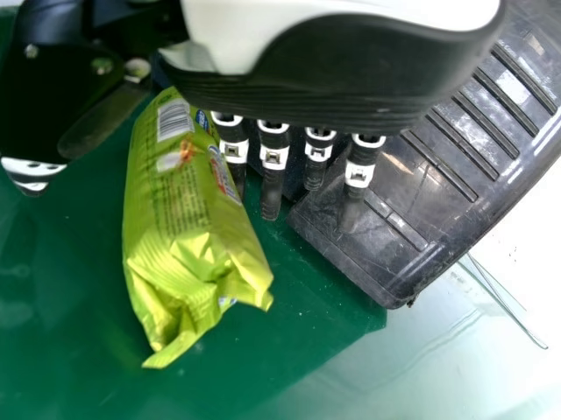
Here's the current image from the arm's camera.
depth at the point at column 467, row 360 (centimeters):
27.1
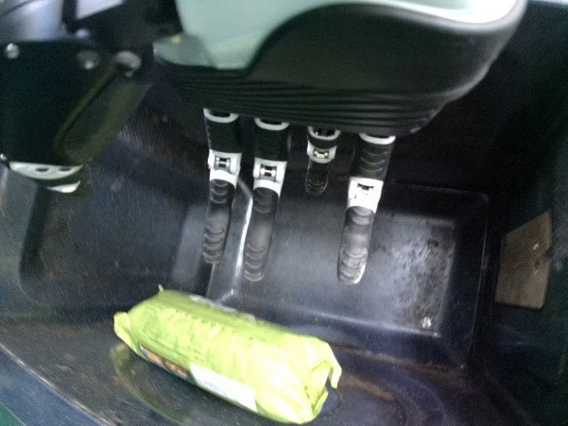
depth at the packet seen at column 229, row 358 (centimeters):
17.8
